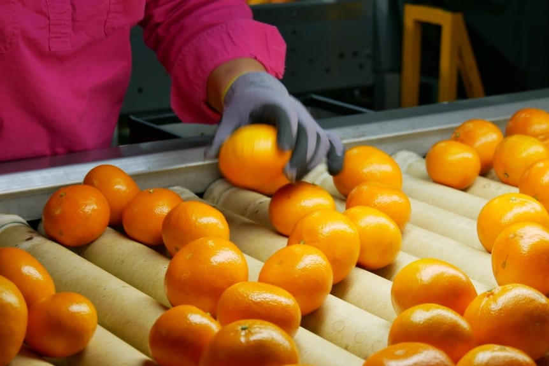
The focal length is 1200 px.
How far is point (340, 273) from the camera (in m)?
1.235
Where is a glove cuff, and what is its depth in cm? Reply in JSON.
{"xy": [252, 84], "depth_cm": 143.9}
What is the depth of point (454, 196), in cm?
145.8
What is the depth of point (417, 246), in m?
1.338
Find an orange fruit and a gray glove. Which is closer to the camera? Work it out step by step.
Orange fruit: at (204, 272), depth ≈ 116.0 cm
Gray glove: at (286, 120), depth ≈ 133.6 cm
Compare the depths: 116.0 < 133.6
Closer: orange fruit
